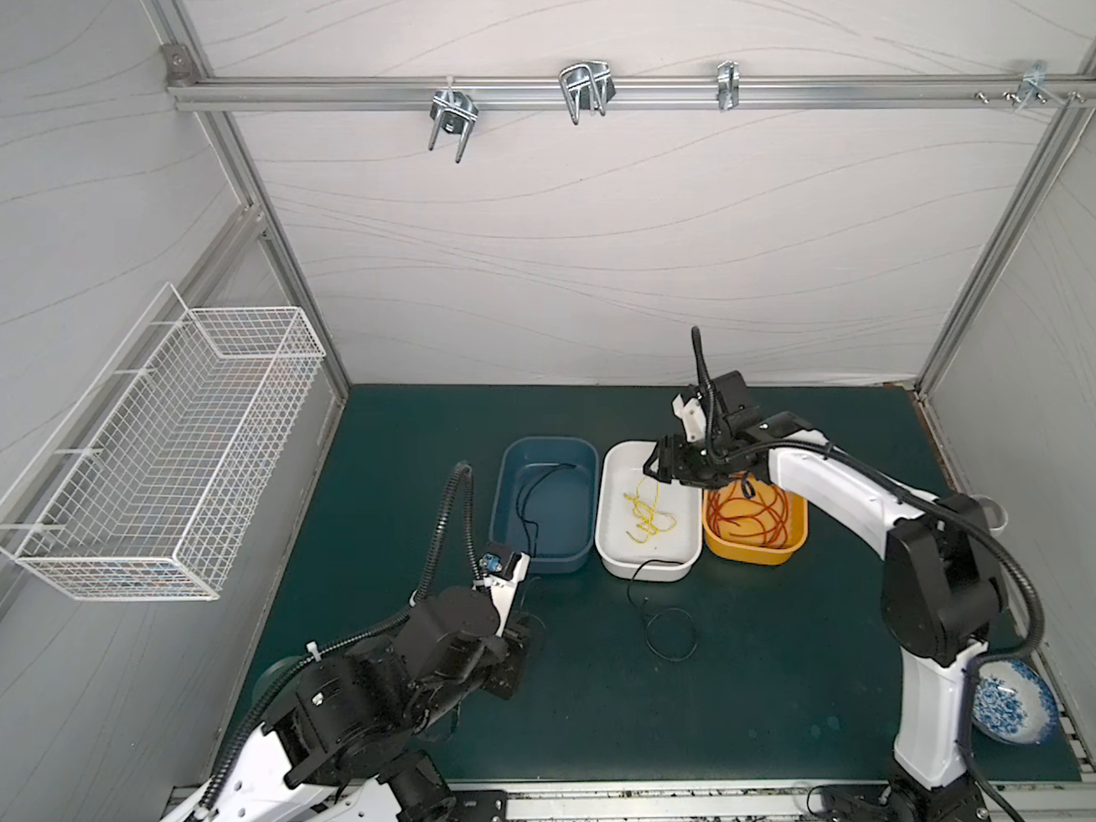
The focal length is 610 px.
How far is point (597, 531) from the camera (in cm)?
94.6
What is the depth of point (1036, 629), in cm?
47.0
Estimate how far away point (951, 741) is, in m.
0.613
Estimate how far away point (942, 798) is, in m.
0.638
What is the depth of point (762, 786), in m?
0.788
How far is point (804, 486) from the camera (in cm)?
65.0
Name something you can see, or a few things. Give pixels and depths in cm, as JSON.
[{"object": "black cable", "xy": [563, 463], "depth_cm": 110.0}]
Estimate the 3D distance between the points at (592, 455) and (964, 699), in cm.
63.5
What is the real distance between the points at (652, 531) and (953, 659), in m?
0.526
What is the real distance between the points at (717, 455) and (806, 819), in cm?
46.7
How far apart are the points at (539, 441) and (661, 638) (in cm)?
38.6
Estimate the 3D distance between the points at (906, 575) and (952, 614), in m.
0.063
